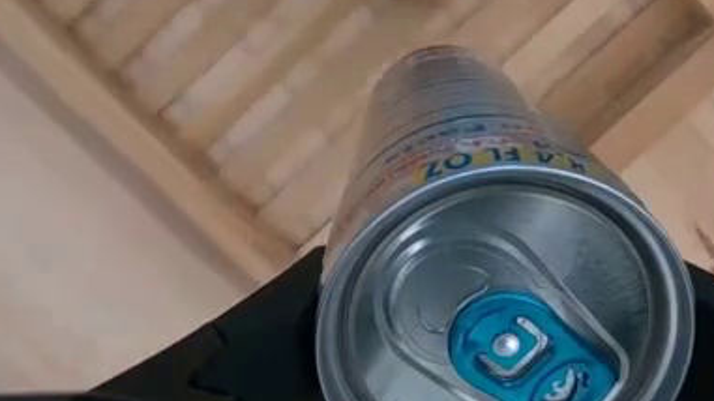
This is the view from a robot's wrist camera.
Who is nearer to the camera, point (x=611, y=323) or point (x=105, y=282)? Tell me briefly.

It looks like point (x=611, y=323) is nearer.

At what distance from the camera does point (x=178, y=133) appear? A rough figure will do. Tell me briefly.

301 millimeters.

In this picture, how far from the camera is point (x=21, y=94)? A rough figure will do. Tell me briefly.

Approximately 304 millimeters.

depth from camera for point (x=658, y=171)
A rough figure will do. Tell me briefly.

About 292 millimeters from the camera.

